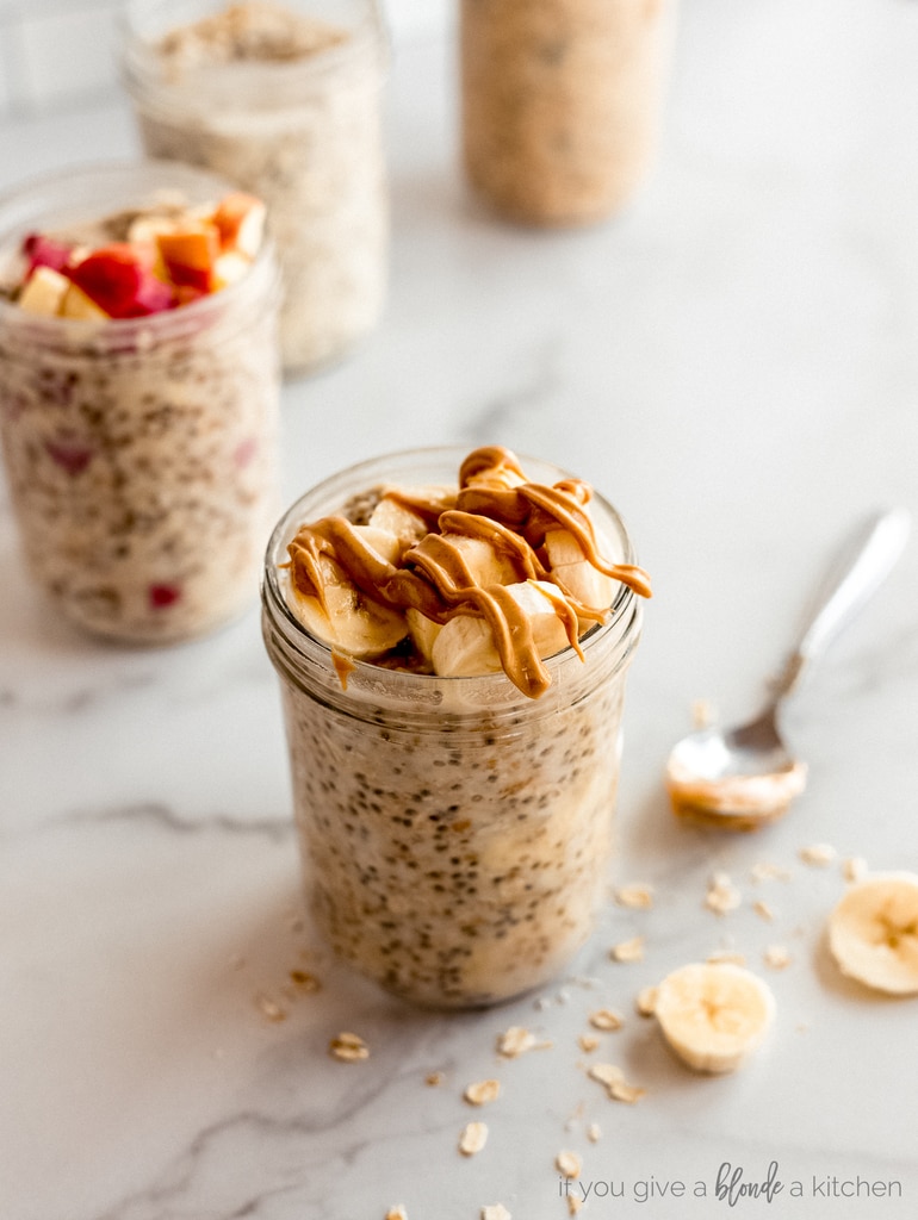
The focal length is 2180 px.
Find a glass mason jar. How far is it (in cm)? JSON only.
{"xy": [453, 785], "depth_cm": 48.9}
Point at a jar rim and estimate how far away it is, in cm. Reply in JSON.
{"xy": [411, 679], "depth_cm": 47.6}
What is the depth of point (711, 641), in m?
0.646
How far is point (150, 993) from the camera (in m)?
0.550
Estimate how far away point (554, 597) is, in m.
0.481
